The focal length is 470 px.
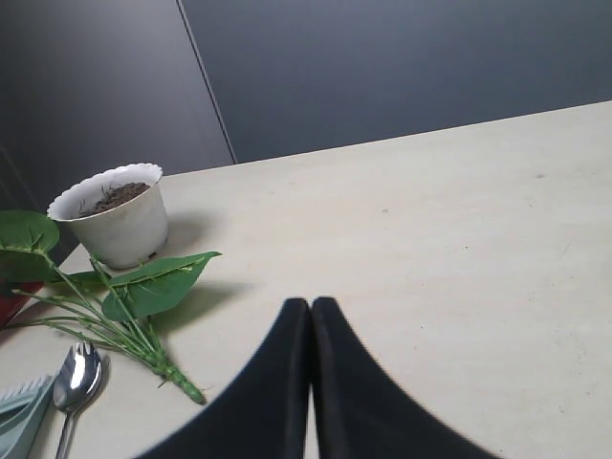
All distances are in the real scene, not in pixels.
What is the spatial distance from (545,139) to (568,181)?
0.368 ft

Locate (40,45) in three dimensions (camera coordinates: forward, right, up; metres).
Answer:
(1.069, -0.593, 0.366)

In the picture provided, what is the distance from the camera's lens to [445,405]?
0.316 m

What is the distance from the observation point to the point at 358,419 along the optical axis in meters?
0.067

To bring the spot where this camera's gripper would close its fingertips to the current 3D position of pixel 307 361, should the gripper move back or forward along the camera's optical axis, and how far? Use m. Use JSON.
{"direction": "back", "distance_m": 0.027}

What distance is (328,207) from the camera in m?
0.582

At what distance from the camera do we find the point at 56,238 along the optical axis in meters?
0.540

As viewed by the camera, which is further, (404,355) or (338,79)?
(338,79)

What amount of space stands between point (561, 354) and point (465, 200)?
0.224 m

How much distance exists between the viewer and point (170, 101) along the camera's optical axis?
1.083 metres

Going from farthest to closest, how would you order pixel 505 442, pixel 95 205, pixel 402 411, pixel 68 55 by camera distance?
1. pixel 68 55
2. pixel 95 205
3. pixel 505 442
4. pixel 402 411

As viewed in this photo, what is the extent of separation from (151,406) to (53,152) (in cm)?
105.4

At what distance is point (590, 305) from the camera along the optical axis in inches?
14.17

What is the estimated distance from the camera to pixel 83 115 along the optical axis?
3.752ft

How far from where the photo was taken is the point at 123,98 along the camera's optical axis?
1.099 metres

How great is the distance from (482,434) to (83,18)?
1070 mm

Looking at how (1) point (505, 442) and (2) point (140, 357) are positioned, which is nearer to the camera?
(1) point (505, 442)

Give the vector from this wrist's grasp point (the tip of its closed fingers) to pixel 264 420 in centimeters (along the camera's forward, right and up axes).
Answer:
(-5.3, -0.7, 0.2)

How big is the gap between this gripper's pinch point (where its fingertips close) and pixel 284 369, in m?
0.038

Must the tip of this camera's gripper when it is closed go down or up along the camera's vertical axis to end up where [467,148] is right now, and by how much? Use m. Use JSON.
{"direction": "up", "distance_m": 0.111}

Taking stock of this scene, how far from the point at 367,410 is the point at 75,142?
1280 mm

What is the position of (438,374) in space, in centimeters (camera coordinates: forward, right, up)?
(33.9, 9.6, -11.9)

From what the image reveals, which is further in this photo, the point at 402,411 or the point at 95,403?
the point at 95,403

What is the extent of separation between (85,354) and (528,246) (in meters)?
0.412

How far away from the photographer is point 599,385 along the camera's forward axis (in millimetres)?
303

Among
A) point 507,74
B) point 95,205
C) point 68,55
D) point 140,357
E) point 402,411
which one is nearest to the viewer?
point 402,411

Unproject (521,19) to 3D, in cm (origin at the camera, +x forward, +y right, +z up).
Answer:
(88.6, 40.5, 35.2)
